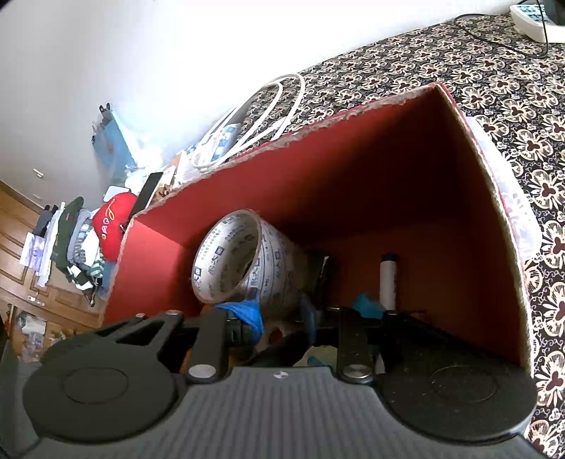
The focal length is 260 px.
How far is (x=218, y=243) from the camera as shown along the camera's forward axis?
234 millimetres

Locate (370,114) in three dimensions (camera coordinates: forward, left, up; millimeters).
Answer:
(118, -44, 58)

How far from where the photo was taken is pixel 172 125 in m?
0.645

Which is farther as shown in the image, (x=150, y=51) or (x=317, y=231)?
(x=150, y=51)

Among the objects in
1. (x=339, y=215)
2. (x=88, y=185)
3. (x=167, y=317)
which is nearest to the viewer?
(x=167, y=317)

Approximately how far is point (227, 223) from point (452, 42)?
16.14 inches

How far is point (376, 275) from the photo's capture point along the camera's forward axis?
0.196 metres

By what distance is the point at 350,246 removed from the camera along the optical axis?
22.1 cm

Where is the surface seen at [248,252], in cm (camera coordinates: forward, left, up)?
(25.9, 3.3, -2.1)

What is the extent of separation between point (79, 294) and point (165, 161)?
2.200ft

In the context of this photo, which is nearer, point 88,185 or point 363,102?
point 363,102

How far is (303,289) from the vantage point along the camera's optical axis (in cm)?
21.3

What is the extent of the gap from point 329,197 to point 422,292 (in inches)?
3.83

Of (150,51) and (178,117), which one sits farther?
(178,117)

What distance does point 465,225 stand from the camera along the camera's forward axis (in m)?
0.166

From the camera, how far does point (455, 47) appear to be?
9.73 inches

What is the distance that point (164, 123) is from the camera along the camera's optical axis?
642mm

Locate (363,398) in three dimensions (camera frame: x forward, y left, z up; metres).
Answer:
(0.047, -0.018, -0.037)

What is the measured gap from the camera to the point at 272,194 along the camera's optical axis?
18.8 cm

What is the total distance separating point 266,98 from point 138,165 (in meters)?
0.441

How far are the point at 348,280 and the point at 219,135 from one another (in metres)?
0.453

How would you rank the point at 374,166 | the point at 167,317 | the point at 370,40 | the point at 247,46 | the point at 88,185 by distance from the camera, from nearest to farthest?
1. the point at 167,317
2. the point at 374,166
3. the point at 370,40
4. the point at 247,46
5. the point at 88,185

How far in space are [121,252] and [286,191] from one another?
0.175 metres
